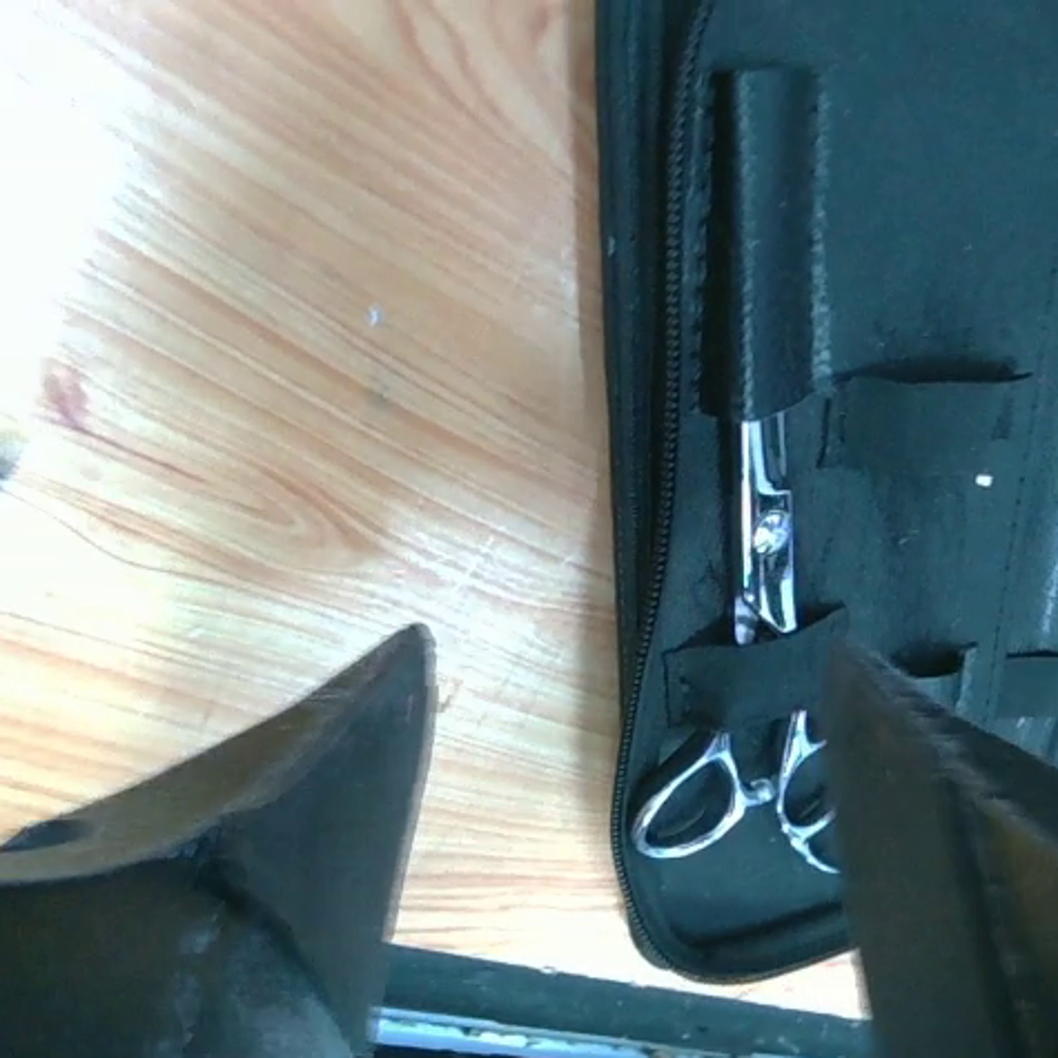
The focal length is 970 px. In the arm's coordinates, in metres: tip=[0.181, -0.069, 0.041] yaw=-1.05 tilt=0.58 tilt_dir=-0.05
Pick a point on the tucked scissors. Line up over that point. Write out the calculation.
Tucked scissors: pixel (762, 560)
Spot straight below the gripper: (559, 564)
Error right in the image ≈ 0.035 m
Error up in the image ≈ 0.002 m
Image right, in the arm's axes = (cos(yaw), sin(yaw)) = (cos(-1.05), sin(-1.05)) = (0.498, -0.867)
Image up, in the arm's axes = (-sin(yaw), cos(yaw)) = (0.867, 0.498)
Move = error right × image right + error up × image up = 0.035 × (0.498, -0.867) + 0.002 × (0.867, 0.498) = (0.019, -0.029) m
New position = tip + move = (0.181, -0.069) + (0.019, -0.029) = (0.200, -0.098) m
Length of the move = √(0.019² + (-0.029)²) = 0.035 m
Lined up before the move (within 0.02 m)? 0.035 ≥ 0.02, so no
